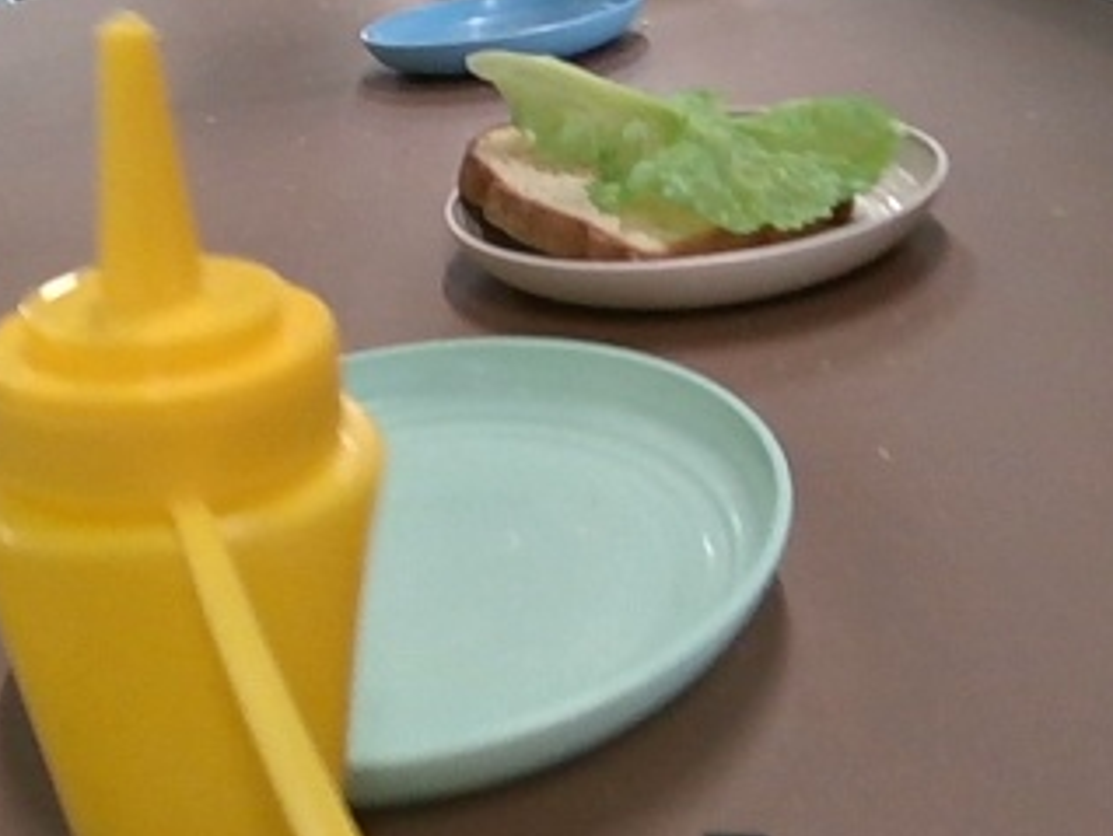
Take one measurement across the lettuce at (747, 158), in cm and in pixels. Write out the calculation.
Real size ~ 14.2 cm
Edge pixels: (524, 129), (878, 176)
Apparent size = sqrt((878 - 524)**2 + (176 - 129)**2) = 357 px
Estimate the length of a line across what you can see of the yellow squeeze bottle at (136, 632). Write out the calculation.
Real size ~ 3.7 cm
Edge pixels: (10, 653), (359, 597)
Apparent size = sqrt((359 - 10)**2 + (653 - 597)**2) = 353 px
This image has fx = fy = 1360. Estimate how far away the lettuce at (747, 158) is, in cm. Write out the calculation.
Depth = focal length * real size / apparent size = 1360 * 14.2 / 357 = 54.1 cm
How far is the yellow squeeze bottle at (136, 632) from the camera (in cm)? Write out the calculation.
Depth = focal length * real size / apparent size = 1360 * 3.7 / 353 = 14.3 cm
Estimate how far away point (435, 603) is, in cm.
33.3
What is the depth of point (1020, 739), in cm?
27.0
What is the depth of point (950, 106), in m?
0.670
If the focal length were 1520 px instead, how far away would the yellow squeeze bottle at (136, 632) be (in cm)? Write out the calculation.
Depth = focal length * real size / apparent size = 1520 * 3.7 / 353 = 15.9 cm
